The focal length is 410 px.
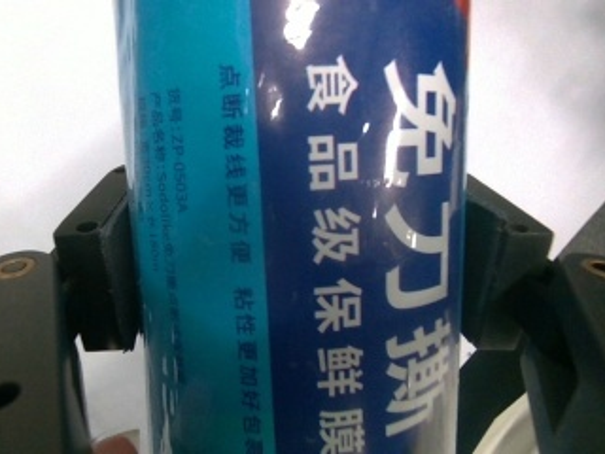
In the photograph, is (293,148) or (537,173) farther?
(537,173)

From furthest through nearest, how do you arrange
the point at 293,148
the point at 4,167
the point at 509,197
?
the point at 509,197 → the point at 4,167 → the point at 293,148

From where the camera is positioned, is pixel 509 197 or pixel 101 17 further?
pixel 509 197

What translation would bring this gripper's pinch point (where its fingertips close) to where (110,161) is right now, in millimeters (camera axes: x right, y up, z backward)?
(-106, 34, -122)

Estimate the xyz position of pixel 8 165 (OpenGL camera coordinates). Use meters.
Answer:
(-0.161, 0.034, -0.209)

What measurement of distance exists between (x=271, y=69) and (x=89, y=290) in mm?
53

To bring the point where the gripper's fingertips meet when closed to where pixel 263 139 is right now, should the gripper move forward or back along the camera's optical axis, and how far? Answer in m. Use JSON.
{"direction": "back", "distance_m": 0.048}

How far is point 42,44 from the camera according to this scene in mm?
219

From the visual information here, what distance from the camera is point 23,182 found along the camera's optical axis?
0.211 metres

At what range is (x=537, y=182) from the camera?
0.344 m

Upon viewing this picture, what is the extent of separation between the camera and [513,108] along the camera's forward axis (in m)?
0.339

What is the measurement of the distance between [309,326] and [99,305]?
4.2cm

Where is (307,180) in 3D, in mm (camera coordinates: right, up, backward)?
(1, 7, -61)

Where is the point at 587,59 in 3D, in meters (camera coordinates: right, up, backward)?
(0.242, 0.143, -0.374)

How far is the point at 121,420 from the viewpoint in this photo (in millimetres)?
221

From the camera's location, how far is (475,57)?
1.075ft

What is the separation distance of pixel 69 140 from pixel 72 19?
72 mm

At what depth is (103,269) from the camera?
7.4 centimetres

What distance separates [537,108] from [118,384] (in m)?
0.368

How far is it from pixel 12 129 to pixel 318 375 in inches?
9.11

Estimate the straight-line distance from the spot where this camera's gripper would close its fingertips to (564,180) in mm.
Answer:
332

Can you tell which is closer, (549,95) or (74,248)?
(74,248)

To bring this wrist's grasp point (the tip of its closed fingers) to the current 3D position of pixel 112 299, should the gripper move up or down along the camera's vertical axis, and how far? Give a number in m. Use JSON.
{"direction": "down", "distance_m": 0.019}

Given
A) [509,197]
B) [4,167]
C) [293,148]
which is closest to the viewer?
[293,148]

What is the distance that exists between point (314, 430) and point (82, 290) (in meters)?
0.049

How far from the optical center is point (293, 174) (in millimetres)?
61

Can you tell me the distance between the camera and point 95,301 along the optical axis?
7.6 cm
